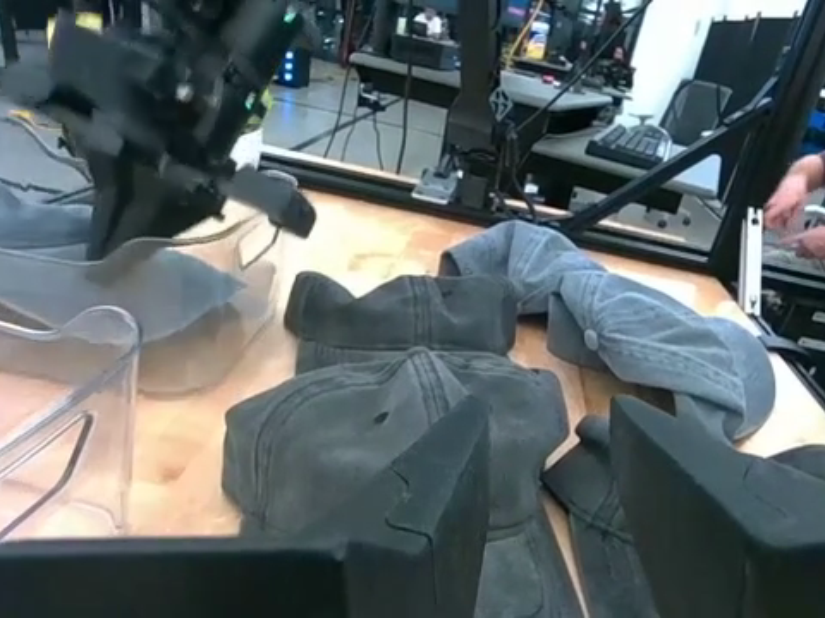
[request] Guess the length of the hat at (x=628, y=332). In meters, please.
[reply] 0.214 m
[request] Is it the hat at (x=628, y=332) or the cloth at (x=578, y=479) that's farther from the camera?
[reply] the hat
